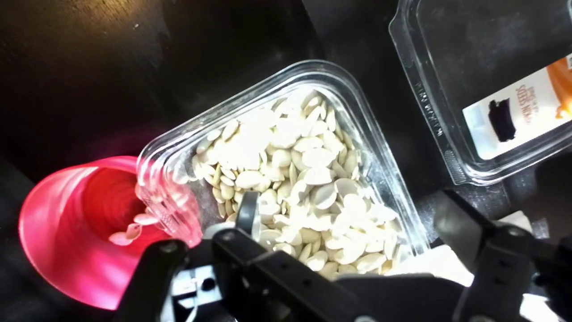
Looking through the camera, the pink bowl located at [54, 250] is about 9.7 inches away.
Looking through the camera, the pale pumpkin seeds located at [309, 179] is about 8.3 inches away.
Looking through the camera, the spot at [303, 279] is about 3.4 inches away.
Looking through the camera, the spot at [553, 306] is about 4.5 inches away.
